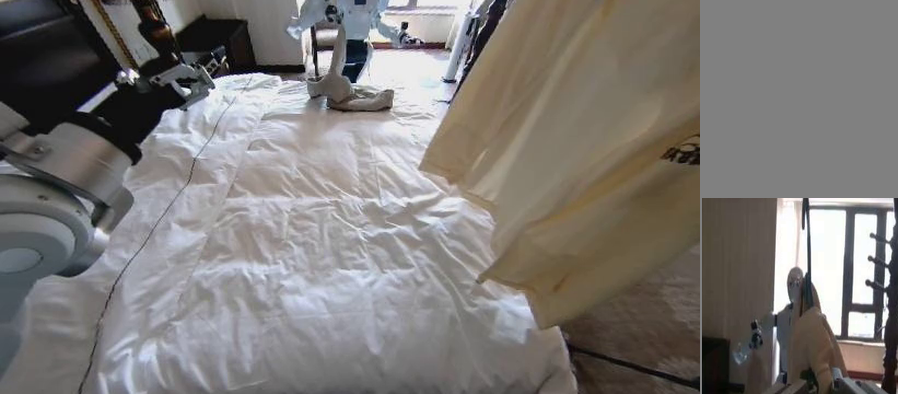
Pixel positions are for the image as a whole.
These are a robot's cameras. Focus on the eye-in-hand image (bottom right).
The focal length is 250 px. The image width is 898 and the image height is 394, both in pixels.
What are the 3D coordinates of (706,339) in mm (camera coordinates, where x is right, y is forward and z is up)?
(-1375, 3673, -481)

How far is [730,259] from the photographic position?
12.330 feet

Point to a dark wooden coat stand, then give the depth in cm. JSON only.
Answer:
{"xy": [896, 282], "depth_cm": 126.6}

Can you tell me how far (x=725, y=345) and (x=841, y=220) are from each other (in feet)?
8.841

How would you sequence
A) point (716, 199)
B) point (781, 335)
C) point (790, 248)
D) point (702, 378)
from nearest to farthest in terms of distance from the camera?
point (781, 335)
point (702, 378)
point (716, 199)
point (790, 248)

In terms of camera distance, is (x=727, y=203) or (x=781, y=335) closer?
(x=781, y=335)

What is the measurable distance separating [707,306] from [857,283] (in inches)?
104.69

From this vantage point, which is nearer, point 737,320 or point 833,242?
point 737,320

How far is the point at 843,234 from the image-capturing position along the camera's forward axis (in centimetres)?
471.9

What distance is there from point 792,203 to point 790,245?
581 mm

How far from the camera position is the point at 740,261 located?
12.310 ft

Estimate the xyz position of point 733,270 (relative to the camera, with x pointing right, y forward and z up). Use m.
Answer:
(-0.993, 3.764, 0.286)

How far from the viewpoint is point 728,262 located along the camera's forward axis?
3.761m

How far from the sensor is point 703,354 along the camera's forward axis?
3.104 metres

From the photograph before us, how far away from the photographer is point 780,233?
3.872 metres

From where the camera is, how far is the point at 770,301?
3.730 meters

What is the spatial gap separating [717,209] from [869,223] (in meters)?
2.703

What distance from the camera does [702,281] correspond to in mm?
3788
